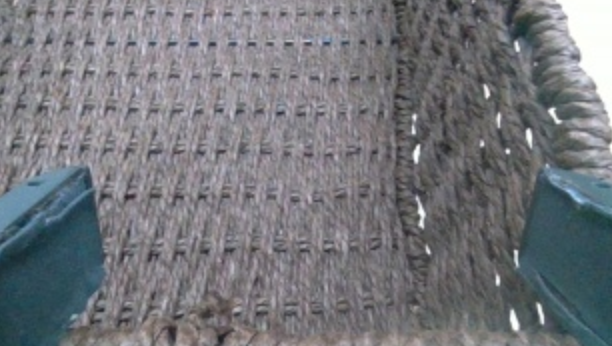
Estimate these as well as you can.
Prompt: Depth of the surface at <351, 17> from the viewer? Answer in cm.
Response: 28.8

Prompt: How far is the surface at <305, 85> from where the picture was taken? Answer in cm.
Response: 25.7

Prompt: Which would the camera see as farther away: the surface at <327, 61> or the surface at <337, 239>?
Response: surface at <327, 61>

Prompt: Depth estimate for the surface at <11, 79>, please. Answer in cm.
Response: 24.7

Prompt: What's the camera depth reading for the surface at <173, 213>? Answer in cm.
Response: 21.2

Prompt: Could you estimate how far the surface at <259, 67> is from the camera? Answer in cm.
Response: 26.2

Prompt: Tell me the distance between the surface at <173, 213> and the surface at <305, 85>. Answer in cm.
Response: 10.7

